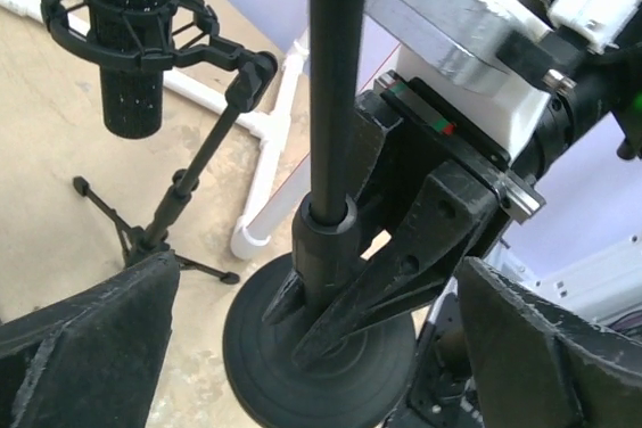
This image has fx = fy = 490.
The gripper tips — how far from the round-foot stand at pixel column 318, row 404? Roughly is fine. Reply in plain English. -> Straight-line range from the fingertips to the round-foot stand at pixel column 318, row 404: 130 mm.
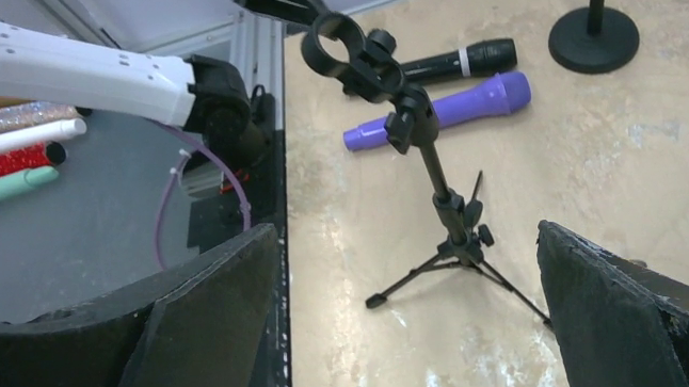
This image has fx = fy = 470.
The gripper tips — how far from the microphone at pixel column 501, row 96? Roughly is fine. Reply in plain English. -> Straight-line range from the fingertips to the microphone at pixel column 501, row 96: 416 mm.
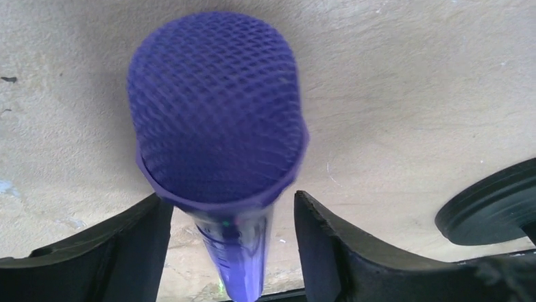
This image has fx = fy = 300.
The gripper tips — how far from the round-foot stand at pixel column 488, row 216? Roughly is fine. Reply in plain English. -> Straight-line range from the fingertips to the round-foot stand: 180 mm.
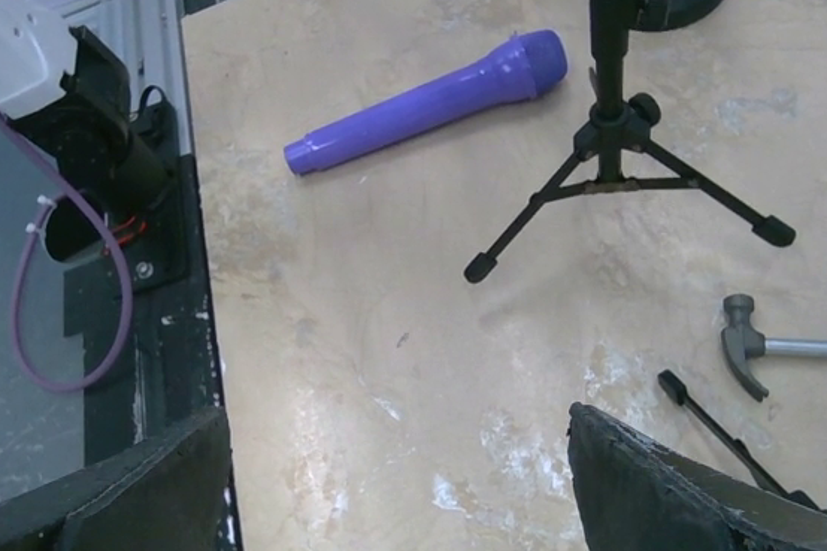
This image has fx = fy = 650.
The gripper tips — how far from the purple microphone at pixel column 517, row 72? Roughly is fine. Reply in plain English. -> Straight-line range from the fingertips to the purple microphone: 406 mm.
